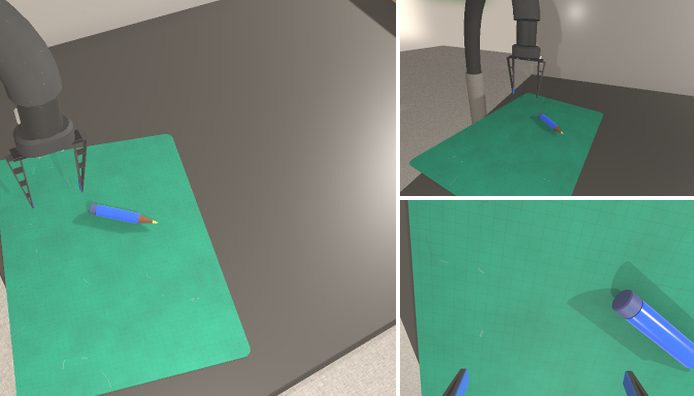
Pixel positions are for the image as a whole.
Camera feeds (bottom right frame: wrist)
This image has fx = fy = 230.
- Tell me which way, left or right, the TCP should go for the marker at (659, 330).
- Right
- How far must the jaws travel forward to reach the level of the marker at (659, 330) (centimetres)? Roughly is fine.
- 6 cm
